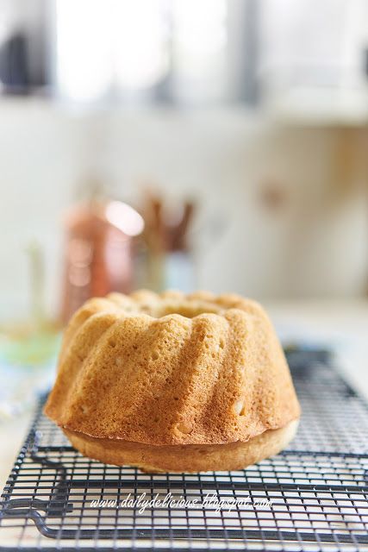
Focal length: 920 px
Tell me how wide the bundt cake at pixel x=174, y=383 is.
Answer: 6.9 inches
